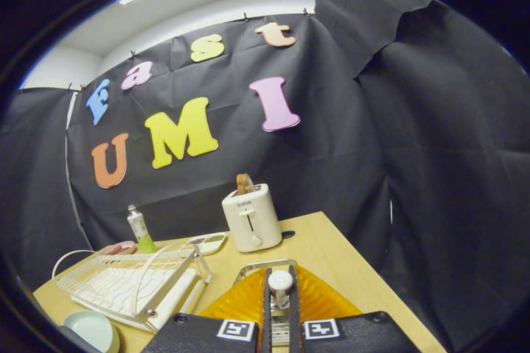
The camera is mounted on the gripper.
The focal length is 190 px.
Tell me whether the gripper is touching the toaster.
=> No, the toaster is standing on the table beyond the gripper.
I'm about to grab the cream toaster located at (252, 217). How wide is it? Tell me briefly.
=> Something like 120 mm.
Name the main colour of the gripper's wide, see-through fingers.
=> Orange
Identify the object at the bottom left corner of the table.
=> It is a pale green bowl or dish.
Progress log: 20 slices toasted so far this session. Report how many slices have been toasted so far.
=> 20 slices
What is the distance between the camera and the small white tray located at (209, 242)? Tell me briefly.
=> I'd say 562 mm.
